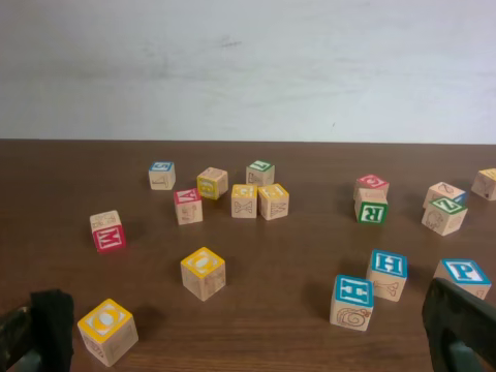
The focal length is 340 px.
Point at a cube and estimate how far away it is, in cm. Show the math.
Position in the image: (351, 308)
Opposite edges: (347, 327), (357, 278)
Size in the image = √((357 − 347)² + (327 − 278)²) = 50 px
True size ≈ 4.1 cm
Distance = focal length × true size ÷ size in the image = 340 × 4.1 ÷ 50 = 27.9 cm
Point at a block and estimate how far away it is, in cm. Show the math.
Position in the image: (107, 329)
Opposite edges: (88, 349), (129, 312)
Size in the image = √((129 − 88)² + (349 − 312)²) = 55 px
True size ≈ 4.1 cm
Distance = focal length × true size ÷ size in the image = 340 × 4.1 ÷ 55 = 25.3 cm
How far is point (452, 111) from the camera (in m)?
0.579
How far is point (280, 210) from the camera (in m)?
0.411
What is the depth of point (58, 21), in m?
0.534
